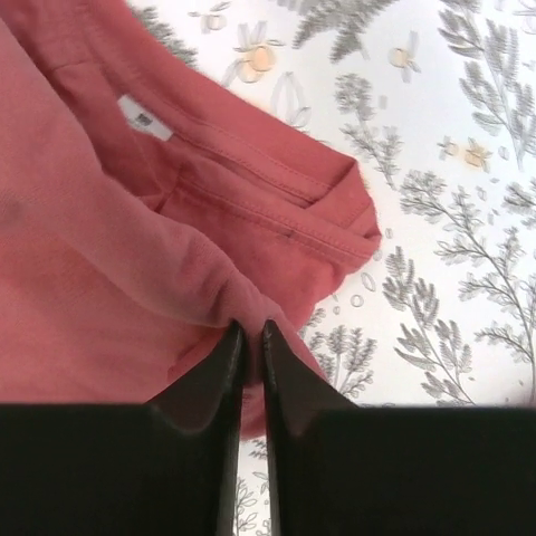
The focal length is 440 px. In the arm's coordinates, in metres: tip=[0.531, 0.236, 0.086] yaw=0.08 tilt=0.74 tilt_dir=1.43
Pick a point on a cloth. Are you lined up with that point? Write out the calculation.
Cloth: pixel (69, 279)
Spot straight below the gripper: (253, 329)
Offset right in the picture ≈ -0.066 m
Offset up in the picture ≈ 0.013 m
Picture right, in the arm's axes = (cos(yaw), sin(yaw)) = (cos(0.08), sin(0.08)) = (0.997, 0.080)
Picture up, in the arm's axes = (-sin(yaw), cos(yaw)) = (-0.080, 0.997)
Move = offset right × picture right + offset up × picture up = -0.066 × (0.997, 0.080) + 0.013 × (-0.080, 0.997) = (-0.067, 0.008) m
Goal = tip + move = (0.531, 0.236) + (-0.067, 0.008) = (0.464, 0.244) m
Distance to move = √((-0.067)² + 0.008²) = 0.067 m
Lined up (within 0.02 m)? 0.067 ≥ 0.02, so no
